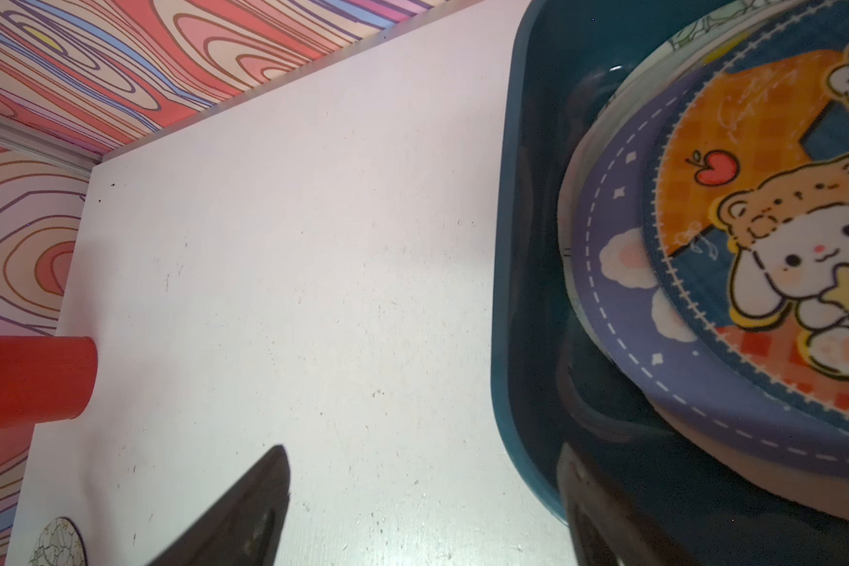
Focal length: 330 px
Would lining up on the coaster at pixel (776,181) mean heading right? Reply YES or NO.
YES
By how much should the gripper move forward to bring its tips level with the coaster at pixel (776,181) in centimetres?
8.0 cm
